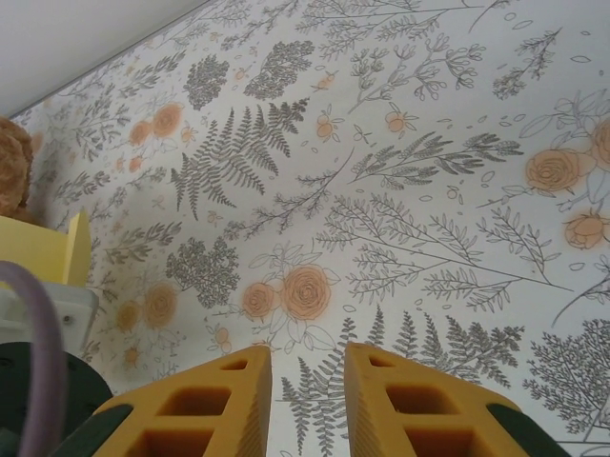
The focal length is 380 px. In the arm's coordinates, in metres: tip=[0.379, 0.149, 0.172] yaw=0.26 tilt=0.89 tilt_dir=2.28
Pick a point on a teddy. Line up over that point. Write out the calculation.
Teddy: at (15, 142)
Going straight down, the gripper lands at: (432, 354)
Error right in the picture ≈ -0.378 m
Error up in the picture ≈ 0.209 m
Picture right, in the arm's axes = (cos(yaw), sin(yaw)) = (cos(0.26), sin(0.26)) = (0.966, 0.257)
Picture up, in the arm's axes = (-sin(yaw), cos(yaw)) = (-0.257, 0.966)
Move = error right · picture right + error up · picture up = -0.378 · (0.966, 0.257) + 0.209 · (-0.257, 0.966) = (-0.419, 0.105) m
New position = tip + move = (0.379, 0.149) + (-0.419, 0.105) = (-0.040, 0.254) m
Distance to move = √((-0.419)² + 0.105²) = 0.432 m
Lined up to begin with (within 0.02 m)? 0.432 ≥ 0.02, so no
